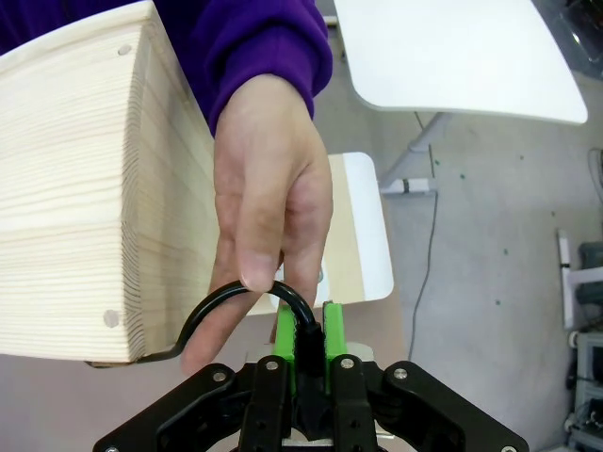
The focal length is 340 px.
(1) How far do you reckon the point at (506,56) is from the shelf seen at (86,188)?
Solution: 80.4 centimetres
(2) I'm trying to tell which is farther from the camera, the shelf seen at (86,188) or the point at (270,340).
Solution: the point at (270,340)
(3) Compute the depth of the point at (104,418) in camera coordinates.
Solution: 42.0 centimetres
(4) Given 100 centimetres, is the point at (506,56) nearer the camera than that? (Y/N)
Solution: Y
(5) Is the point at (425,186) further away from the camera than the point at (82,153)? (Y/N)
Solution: Y
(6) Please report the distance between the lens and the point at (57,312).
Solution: 12.9 centimetres
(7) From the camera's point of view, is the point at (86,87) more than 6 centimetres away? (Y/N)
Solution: Y
